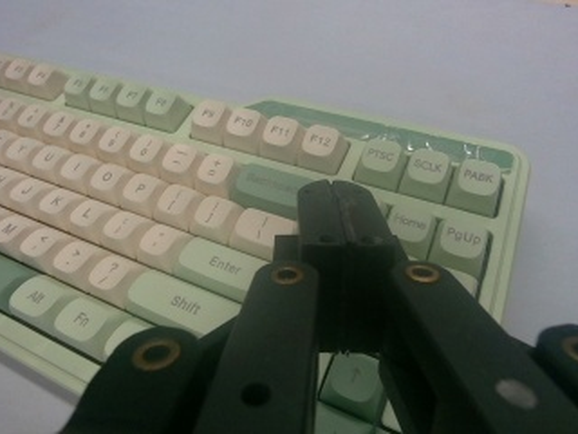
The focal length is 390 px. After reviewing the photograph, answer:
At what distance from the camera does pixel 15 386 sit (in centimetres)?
15.9

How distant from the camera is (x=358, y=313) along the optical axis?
0.084 m

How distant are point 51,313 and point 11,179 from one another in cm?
8.0

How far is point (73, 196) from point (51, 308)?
0.053 metres

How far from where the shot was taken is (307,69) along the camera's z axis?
0.265 metres

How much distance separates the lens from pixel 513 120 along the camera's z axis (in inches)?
8.46

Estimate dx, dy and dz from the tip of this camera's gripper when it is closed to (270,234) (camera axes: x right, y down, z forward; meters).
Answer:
(-0.020, 0.000, 0.037)

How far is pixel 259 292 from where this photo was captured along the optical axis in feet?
0.230

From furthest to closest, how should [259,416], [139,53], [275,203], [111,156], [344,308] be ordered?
[139,53] → [111,156] → [275,203] → [344,308] → [259,416]

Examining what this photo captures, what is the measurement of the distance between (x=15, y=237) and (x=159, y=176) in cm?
6.3

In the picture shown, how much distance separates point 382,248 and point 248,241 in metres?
0.076

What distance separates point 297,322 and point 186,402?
0.019 m

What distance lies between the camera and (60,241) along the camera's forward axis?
0.162 m

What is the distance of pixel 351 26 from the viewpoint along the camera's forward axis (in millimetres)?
290

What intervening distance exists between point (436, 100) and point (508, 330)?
140 millimetres

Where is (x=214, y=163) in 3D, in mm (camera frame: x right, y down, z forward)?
(-32, -23, 170)

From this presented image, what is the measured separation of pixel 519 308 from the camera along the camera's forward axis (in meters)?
0.154

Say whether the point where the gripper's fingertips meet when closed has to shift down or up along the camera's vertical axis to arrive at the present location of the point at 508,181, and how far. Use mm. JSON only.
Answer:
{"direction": "up", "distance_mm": 21}

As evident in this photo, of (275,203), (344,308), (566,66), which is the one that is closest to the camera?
(344,308)

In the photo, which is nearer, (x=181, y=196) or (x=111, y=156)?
(x=181, y=196)

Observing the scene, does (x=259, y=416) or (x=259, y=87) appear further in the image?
(x=259, y=87)

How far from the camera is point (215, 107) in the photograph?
0.610ft

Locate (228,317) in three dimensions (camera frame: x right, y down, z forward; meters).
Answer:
(-0.020, 0.034, 0.134)

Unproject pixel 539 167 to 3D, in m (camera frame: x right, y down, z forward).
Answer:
(0.127, -0.025, 0.194)

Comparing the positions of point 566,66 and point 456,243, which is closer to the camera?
point 456,243

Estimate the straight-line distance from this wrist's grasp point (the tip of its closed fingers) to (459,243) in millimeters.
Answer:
51

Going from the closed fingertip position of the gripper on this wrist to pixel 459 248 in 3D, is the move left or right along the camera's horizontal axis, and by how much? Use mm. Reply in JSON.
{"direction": "right", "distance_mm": 46}
